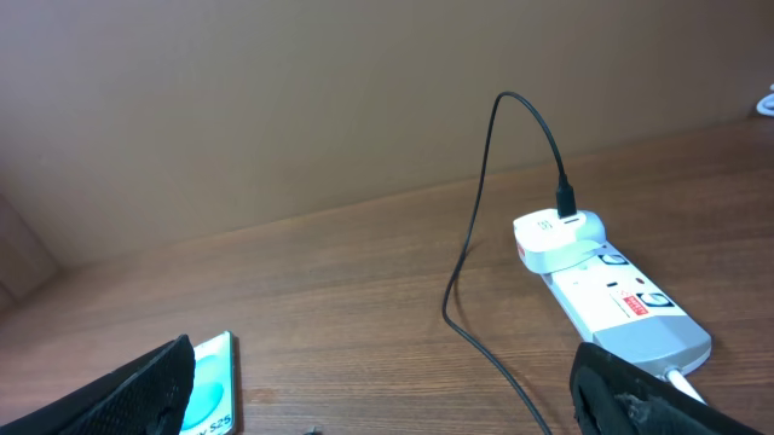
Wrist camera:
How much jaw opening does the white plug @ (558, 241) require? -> Roughly 7.0 cm.
